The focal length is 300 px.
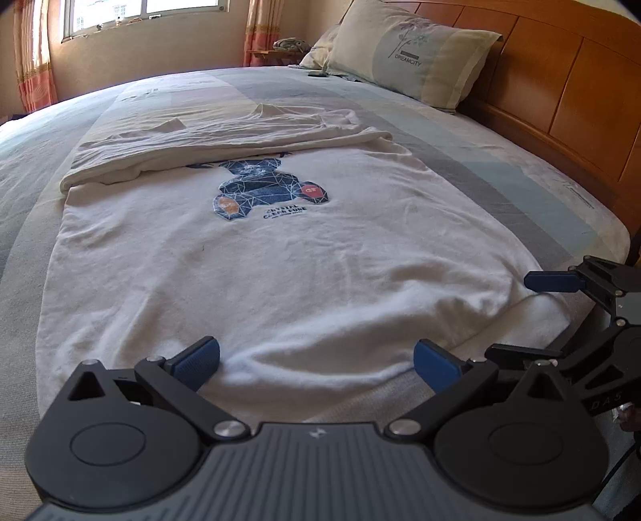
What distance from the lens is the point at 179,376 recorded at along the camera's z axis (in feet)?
0.322

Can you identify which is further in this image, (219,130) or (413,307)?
(219,130)

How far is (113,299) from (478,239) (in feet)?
0.993

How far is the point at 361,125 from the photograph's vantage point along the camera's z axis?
17.41 inches

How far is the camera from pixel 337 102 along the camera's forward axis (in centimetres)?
59.4

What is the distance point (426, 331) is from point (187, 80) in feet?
3.618

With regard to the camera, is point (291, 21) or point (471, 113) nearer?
point (471, 113)

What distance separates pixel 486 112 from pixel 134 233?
102.0 centimetres

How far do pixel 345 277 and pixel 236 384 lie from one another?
97 mm

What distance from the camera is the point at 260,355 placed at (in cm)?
14.3

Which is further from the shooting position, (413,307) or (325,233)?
(325,233)

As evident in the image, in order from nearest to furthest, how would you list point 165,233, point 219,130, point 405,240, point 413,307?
1. point 413,307
2. point 165,233
3. point 405,240
4. point 219,130

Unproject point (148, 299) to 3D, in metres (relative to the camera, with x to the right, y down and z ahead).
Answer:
(-0.101, 0.017, 0.158)

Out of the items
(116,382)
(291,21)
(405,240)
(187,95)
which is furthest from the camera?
(291,21)

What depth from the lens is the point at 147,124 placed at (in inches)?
16.45

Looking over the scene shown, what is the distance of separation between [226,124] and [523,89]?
87.5cm

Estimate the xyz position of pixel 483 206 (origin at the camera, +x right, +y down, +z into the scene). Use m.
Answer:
(0.202, -0.078, 0.318)

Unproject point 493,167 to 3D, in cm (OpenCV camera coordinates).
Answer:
(31.2, -18.3, 44.0)

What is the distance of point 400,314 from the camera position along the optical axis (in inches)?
6.62

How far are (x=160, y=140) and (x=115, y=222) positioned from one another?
19.7 centimetres

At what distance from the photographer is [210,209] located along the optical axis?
237 millimetres

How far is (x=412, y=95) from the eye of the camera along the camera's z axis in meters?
0.825

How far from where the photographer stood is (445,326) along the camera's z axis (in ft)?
0.558
